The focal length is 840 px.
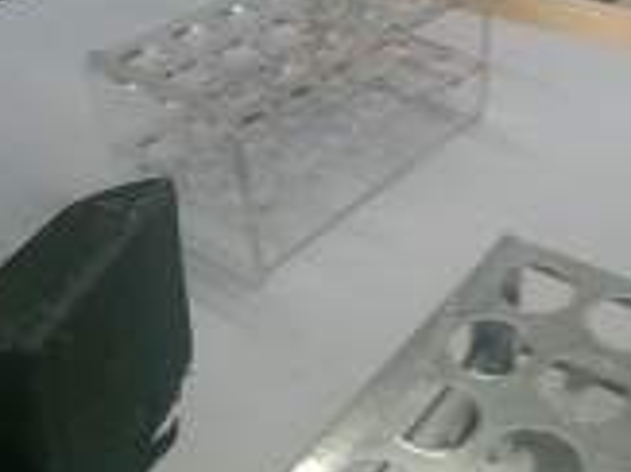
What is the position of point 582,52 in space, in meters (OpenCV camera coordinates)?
(0.149, -0.102, 0.453)

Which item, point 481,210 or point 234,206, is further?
point 481,210

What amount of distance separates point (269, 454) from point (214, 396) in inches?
1.24

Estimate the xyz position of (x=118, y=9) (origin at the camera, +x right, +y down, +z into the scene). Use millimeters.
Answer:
(-119, -140, 540)

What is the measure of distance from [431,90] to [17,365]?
0.36 metres

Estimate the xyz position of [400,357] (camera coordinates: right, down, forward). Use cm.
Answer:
(1.9, 2.7, 18.7)

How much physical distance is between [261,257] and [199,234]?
1.42 inches

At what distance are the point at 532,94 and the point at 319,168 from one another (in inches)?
4.98

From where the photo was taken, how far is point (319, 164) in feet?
1.20

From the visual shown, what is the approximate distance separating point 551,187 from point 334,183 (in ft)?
0.31

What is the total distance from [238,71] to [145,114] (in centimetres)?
6.8

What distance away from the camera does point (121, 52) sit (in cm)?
33.1

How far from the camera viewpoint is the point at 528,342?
0.614 ft

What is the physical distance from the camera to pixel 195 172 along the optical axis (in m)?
0.33

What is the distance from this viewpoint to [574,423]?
0.17 m

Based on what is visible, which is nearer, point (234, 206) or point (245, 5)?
point (234, 206)

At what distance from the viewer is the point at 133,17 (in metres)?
0.53

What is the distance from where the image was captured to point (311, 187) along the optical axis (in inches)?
14.25

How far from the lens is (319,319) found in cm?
30.6

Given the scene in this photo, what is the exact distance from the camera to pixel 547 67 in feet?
1.44
